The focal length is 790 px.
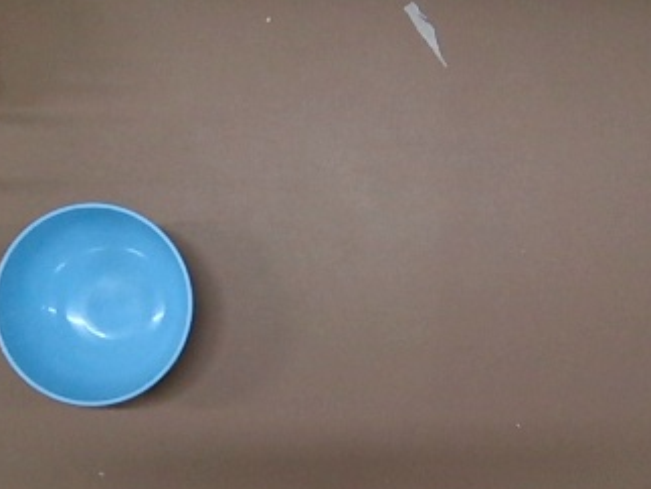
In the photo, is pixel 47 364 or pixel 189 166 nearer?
pixel 47 364

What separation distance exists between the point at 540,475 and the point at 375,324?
0.160m

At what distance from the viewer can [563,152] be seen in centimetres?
56.4

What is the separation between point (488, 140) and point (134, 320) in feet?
0.934

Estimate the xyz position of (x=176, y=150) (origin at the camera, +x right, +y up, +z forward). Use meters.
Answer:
(-0.108, 0.068, 0.575)

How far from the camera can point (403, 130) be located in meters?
0.570

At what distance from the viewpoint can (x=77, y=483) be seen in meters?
0.563

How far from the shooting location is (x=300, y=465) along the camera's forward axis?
55.7 cm

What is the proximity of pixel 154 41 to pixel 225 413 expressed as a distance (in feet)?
0.907

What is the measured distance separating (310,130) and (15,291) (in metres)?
0.234

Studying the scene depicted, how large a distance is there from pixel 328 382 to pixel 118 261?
0.173 meters

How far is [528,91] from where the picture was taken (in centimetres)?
56.8

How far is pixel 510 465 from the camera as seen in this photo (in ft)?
1.809

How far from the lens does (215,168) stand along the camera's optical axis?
0.573 metres

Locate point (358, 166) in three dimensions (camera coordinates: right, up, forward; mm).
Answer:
(24, 56, 569)

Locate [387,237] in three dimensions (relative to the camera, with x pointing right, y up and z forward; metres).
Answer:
(0.045, 0.005, 0.565)

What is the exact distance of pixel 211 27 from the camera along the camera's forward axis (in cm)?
57.9

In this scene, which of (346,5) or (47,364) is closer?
(47,364)

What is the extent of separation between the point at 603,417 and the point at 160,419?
1.041ft

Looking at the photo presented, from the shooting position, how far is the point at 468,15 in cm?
57.3
